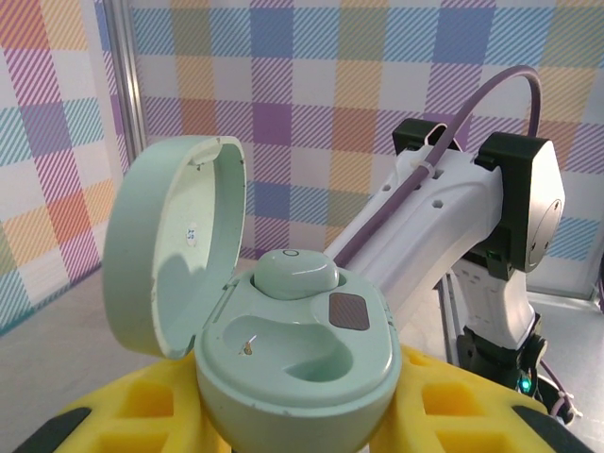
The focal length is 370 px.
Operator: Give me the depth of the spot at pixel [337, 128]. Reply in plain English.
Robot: Estimated at 763 millimetres.
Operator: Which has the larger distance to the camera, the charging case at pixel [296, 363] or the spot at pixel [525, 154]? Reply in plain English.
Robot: The spot at pixel [525, 154], it's more distant.
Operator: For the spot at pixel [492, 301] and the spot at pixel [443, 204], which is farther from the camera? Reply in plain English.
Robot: The spot at pixel [492, 301] is further away.
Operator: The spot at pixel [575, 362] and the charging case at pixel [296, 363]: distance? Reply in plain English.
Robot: Approximately 707 millimetres.
